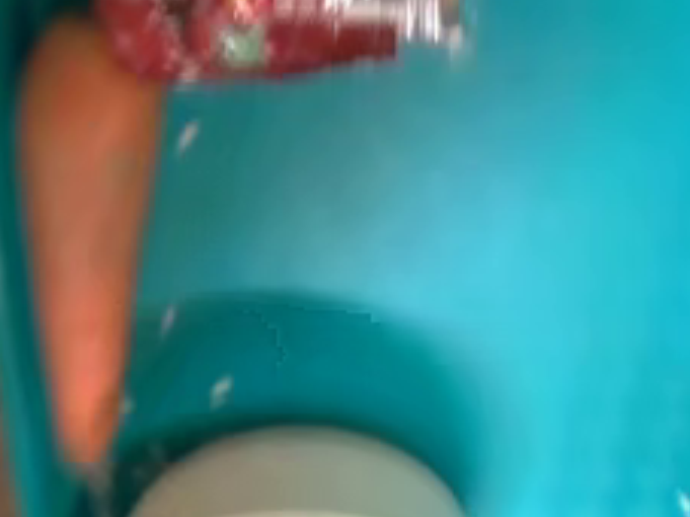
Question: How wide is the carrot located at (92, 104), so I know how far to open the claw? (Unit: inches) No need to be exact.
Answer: 1

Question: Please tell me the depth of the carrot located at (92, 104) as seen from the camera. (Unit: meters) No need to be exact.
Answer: 0.20

